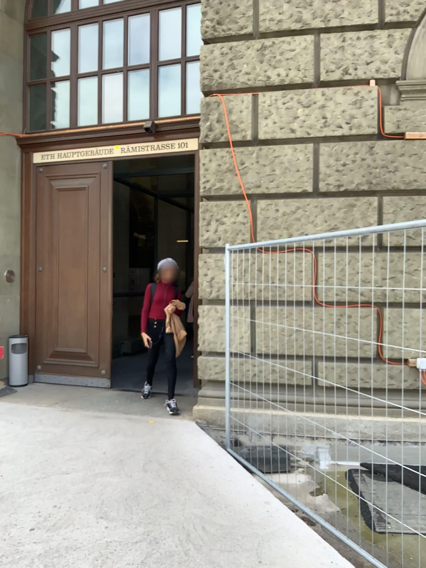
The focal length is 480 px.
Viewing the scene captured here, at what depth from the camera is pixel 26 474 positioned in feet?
11.2

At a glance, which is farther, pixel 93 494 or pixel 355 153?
pixel 355 153

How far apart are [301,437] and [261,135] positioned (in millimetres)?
2849

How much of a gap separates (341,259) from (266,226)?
0.76 m

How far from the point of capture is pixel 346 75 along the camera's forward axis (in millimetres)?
4438

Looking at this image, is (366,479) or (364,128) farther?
(364,128)

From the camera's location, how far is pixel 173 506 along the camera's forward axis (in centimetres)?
302

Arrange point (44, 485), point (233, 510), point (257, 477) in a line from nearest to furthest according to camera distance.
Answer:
point (233, 510) < point (44, 485) < point (257, 477)

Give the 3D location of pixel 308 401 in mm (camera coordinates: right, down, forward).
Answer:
(878, 1108, 4426)

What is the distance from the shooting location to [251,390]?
454 centimetres

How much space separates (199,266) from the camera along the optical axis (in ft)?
15.3

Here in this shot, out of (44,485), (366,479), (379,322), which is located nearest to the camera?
(44,485)

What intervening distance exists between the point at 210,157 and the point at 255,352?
193 cm

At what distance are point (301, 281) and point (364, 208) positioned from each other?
0.87m

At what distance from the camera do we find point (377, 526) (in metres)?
3.22

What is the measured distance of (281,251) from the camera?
4449 millimetres

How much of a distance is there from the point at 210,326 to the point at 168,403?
1.00 metres

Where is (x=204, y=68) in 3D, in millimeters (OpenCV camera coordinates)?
(-96, -2090, 4660)

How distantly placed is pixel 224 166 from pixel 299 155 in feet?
2.36

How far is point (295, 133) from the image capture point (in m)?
4.47

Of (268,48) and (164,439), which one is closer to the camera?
(164,439)

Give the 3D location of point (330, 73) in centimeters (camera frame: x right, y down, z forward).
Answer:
(109, -196, 445)

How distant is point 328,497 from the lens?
12.0ft
